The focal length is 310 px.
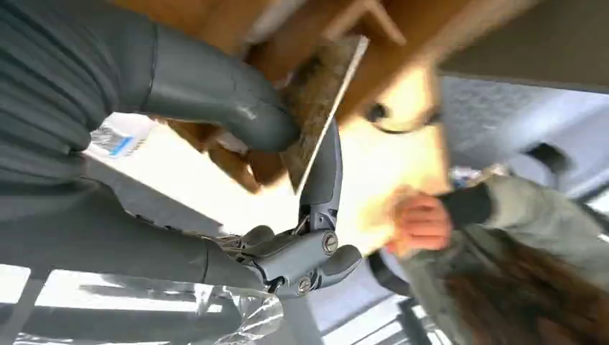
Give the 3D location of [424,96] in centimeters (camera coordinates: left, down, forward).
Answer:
(-13.7, -8.9, 35.4)

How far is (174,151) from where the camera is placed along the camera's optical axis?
0.940ft

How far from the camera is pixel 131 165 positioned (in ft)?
0.917

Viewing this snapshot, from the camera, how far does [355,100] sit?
0.163 meters

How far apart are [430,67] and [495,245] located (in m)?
0.519

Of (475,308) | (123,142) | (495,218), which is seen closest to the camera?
(123,142)

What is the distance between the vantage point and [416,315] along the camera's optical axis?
10.645 ft

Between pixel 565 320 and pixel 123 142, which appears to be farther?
pixel 565 320

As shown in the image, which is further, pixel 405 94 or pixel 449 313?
pixel 449 313

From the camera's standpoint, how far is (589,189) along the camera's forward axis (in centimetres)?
275.8

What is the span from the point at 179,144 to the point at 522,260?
0.682m

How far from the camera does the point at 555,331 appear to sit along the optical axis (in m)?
0.530

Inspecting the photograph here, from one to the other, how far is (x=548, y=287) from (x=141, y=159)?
2.318ft

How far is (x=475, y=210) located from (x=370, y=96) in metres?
0.384

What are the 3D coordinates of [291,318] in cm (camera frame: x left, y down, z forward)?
(5.0, 54.0, 116.7)

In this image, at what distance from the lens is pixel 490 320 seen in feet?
1.976

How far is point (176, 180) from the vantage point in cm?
31.0

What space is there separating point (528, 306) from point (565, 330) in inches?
2.37

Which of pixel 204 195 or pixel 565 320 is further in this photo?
pixel 565 320

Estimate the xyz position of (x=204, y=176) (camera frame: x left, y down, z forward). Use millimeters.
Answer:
(104, 2, 321)

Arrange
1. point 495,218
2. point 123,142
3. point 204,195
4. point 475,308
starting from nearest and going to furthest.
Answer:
point 123,142 → point 204,195 → point 495,218 → point 475,308

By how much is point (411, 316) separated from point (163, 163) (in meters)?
3.534

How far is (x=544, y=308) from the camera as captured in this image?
22.00 inches
